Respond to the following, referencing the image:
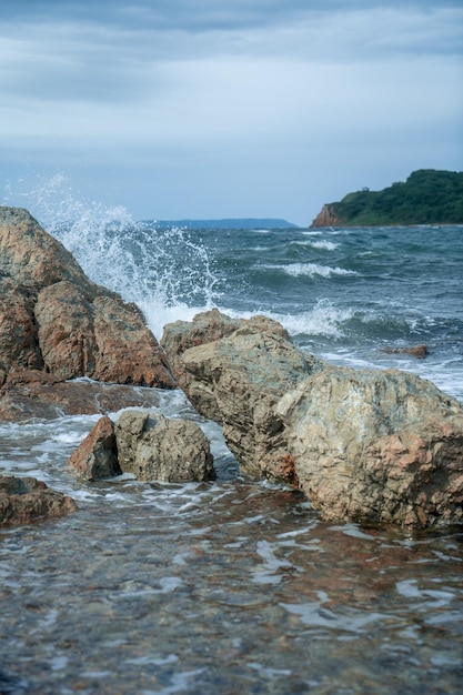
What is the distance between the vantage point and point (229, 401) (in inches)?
234

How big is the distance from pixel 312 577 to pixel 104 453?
7.27 feet

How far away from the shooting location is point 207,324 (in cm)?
828

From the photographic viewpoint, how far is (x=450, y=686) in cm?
299

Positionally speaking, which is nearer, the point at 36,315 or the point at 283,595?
the point at 283,595

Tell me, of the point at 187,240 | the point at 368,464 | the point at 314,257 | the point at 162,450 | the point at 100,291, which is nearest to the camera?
the point at 368,464

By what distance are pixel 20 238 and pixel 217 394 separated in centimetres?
385

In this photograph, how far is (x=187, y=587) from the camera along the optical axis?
386 centimetres

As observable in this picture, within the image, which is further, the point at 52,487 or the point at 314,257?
the point at 314,257

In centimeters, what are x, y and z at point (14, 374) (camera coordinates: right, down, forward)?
(-196, 25, 777)

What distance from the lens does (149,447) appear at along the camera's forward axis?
5.79 meters

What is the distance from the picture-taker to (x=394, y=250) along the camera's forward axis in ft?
108

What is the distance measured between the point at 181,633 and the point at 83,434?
3.62 metres

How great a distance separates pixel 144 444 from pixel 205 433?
1362 millimetres

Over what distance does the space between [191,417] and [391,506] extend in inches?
119

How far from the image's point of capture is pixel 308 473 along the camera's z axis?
16.5 ft

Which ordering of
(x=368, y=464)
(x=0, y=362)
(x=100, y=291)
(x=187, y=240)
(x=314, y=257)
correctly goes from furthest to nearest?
(x=187, y=240) > (x=314, y=257) > (x=100, y=291) > (x=0, y=362) > (x=368, y=464)

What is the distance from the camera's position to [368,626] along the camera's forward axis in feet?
11.3

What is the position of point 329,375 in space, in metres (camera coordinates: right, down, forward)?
(0.60, 0.17, 5.25)

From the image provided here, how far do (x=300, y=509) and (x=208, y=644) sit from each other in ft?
6.59

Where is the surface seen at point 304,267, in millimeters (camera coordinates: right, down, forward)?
(2067, -2271, 24234)

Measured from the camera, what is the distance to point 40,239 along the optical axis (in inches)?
357
